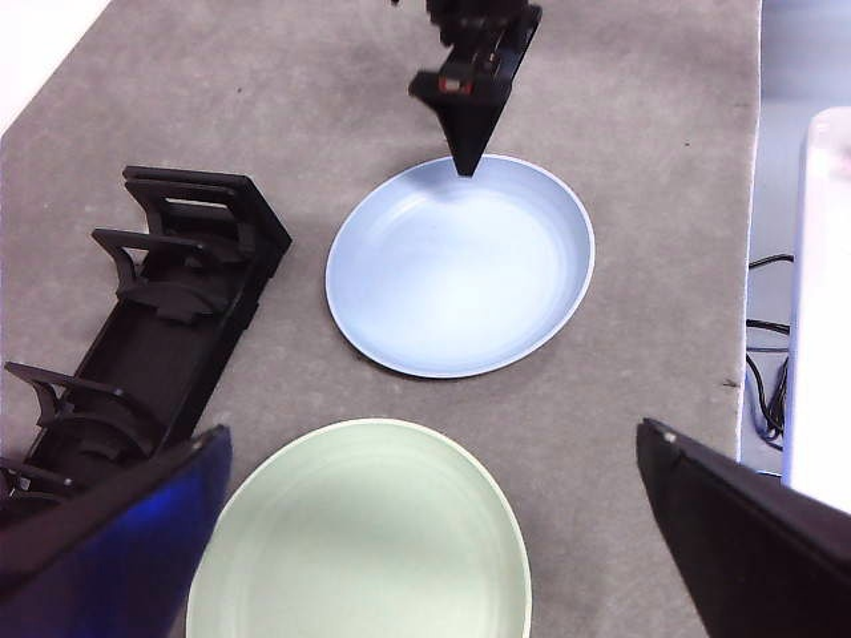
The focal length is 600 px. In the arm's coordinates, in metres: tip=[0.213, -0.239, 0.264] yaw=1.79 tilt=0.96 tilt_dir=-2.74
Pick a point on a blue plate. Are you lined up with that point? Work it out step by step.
Blue plate: at (458, 266)
Where the gripper would land if it went straight down: (552, 610)
Error right in the image ≈ -0.044 m
Error up in the image ≈ 0.241 m
Image right, in the arm's axes = (cos(yaw), sin(yaw)) = (cos(1.79), sin(1.79)) = (-0.217, 0.976)
Image up, in the arm's axes = (-sin(yaw), cos(yaw)) = (-0.976, -0.217)
Move = error right · image right + error up · image up = -0.044 · (-0.217, 0.976) + 0.241 · (-0.976, -0.217) = (-0.226, -0.095) m
Target = tip + move = (0.213, -0.239) + (-0.226, -0.095) = (-0.013, -0.334) m
Length of the move = √((-0.226)² + (-0.095)²) = 0.245 m
Lined up (within 0.02 m)? 0.245 ≥ 0.02, so no
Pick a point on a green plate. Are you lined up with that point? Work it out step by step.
Green plate: at (358, 531)
Where the gripper would land if it went straight down: (552, 610)
Error right in the image ≈ -0.113 m
Error up in the image ≈ 0.047 m
Image right, in the arm's axes = (cos(yaw), sin(yaw)) = (cos(1.79), sin(1.79)) = (-0.217, 0.976)
Image up, in the arm's axes = (-sin(yaw), cos(yaw)) = (-0.976, -0.217)
Move = error right · image right + error up · image up = -0.113 · (-0.217, 0.976) + 0.047 · (-0.976, -0.217) = (-0.021, -0.120) m
Target = tip + move = (0.213, -0.239) + (-0.021, -0.120) = (0.192, -0.359) m
Length of the move = √((-0.021)² + (-0.120)²) = 0.122 m
Lined up (within 0.02 m)? 0.122 ≥ 0.02, so no
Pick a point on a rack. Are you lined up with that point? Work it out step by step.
Rack: at (133, 331)
Where the gripper would land if it went straight down: (552, 610)
Error right in the image ≈ -0.312 m
Error up in the image ≈ 0.214 m
Image right, in the arm's axes = (cos(yaw), sin(yaw)) = (cos(1.79), sin(1.79)) = (-0.217, 0.976)
Image up, in the arm's axes = (-sin(yaw), cos(yaw)) = (-0.976, -0.217)
Move = error right · image right + error up · image up = -0.312 · (-0.217, 0.976) + 0.214 · (-0.976, -0.217) = (-0.141, -0.351) m
Target = tip + move = (0.213, -0.239) + (-0.141, -0.351) = (0.072, -0.590) m
Length of the move = √((-0.141)² + (-0.351)²) = 0.378 m
Lined up (within 0.02 m)? 0.378 ≥ 0.02, so no
